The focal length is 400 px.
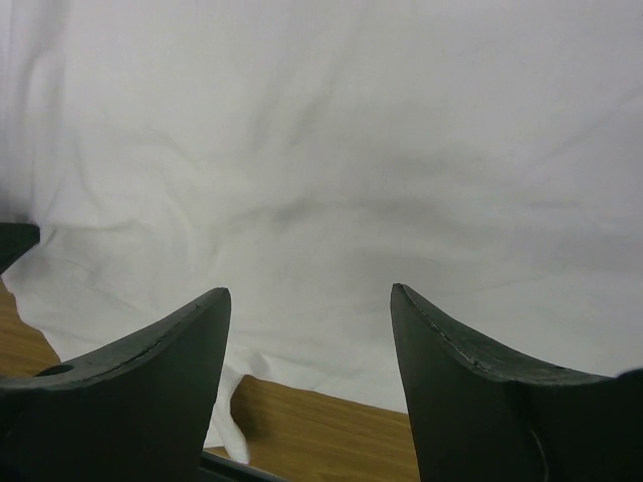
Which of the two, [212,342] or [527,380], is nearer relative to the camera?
[527,380]

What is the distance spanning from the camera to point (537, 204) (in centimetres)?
19.3

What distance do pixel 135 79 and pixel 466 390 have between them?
0.839 feet

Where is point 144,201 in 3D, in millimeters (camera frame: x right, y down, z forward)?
(-121, -29, 266)

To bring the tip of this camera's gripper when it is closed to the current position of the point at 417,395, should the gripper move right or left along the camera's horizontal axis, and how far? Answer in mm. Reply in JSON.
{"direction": "right", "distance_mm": 31}

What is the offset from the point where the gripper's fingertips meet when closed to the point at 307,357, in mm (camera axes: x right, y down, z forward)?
(-5, 56, 113)

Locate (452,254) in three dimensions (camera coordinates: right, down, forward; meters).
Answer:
(0.070, 0.006, 0.213)

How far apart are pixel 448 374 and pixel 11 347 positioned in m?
0.430

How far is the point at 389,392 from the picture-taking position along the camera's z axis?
0.823ft

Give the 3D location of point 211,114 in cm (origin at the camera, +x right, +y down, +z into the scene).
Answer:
(-6.6, -7.6, 23.4)

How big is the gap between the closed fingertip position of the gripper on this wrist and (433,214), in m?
0.094

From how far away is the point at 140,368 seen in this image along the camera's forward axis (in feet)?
0.254

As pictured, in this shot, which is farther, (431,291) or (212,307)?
(431,291)

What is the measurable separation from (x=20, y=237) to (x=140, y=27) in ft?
0.586

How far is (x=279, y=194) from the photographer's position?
23.5 cm

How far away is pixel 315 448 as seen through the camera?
0.285m

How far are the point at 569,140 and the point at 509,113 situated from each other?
0.029 metres

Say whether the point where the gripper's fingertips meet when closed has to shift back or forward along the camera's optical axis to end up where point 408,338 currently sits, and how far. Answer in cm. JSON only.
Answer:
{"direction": "back", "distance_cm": 2.8}

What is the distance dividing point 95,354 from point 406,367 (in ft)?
0.280

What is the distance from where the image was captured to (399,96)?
19.8 cm

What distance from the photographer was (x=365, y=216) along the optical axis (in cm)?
22.2

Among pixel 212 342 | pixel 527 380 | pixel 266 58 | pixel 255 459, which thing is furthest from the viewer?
pixel 255 459

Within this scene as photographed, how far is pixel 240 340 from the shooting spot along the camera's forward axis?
275mm

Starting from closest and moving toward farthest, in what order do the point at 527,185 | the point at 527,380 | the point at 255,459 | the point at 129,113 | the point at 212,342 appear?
the point at 527,380
the point at 212,342
the point at 527,185
the point at 129,113
the point at 255,459

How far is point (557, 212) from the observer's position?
192 mm
